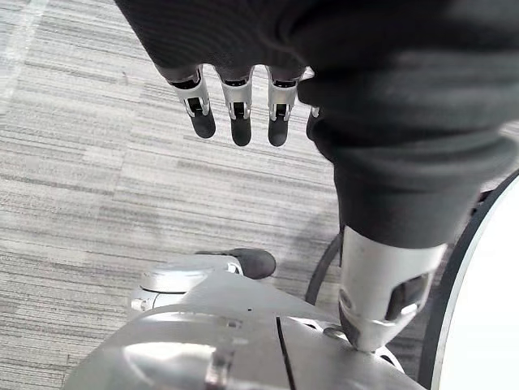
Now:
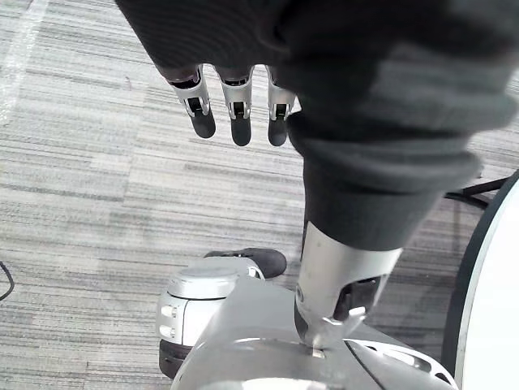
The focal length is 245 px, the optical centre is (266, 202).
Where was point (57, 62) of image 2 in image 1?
[56, 55]
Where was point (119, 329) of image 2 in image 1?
[103, 323]
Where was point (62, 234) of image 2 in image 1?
[50, 225]
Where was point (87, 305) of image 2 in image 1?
[71, 298]
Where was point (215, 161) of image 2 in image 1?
[208, 159]
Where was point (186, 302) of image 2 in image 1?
[157, 295]
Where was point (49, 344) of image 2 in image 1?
[32, 334]
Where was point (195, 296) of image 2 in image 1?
[166, 290]
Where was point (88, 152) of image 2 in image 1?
[82, 145]
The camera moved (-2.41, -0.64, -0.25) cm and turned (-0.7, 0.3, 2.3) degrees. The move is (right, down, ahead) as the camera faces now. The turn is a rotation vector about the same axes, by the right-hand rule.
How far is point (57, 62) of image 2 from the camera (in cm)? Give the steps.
In image 1: (56, 55)
Lens distortion: small
With the camera's turn undone = (56, 55) rotated by (0.7, -0.3, -2.3) degrees = (46, 59)
Shift in x = 46 - 57 = -11 px
Pixels from centre = 46 - 266 = -220 px
Depth = (focal length · move right - pixels from centre · move ahead) / shift = (245 · (-2.41) - (-220) · (-0.25)) / (-11) = (-590.45 - 55) / (-11) = -645.45 / (-11) = 58.7 cm
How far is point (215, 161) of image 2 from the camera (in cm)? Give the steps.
In image 1: (208, 159)
Lens distortion: small
With the camera's turn undone = (208, 159) rotated by (0.7, -0.3, -2.3) degrees = (205, 158)
Shift in x = 205 - 215 = -10 px
Pixels from centre = 205 - 266 = -61 px
Depth = (focal length · move right - pixels from centre · move ahead) / shift = (245 · (-2.41) - (-61) · (-0.25)) / (-10) = (-590.45 - 15.25) / (-10) = -605.7 / (-10) = 60.6 cm
